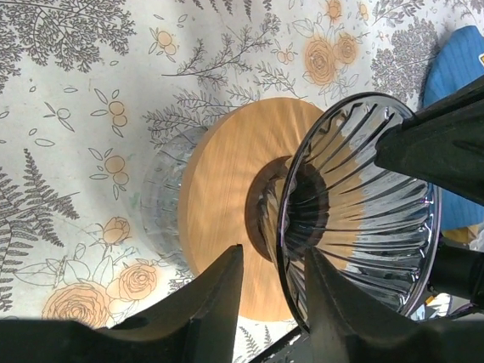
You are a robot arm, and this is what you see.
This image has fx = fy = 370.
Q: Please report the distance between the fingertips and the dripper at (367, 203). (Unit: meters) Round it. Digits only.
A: 0.08
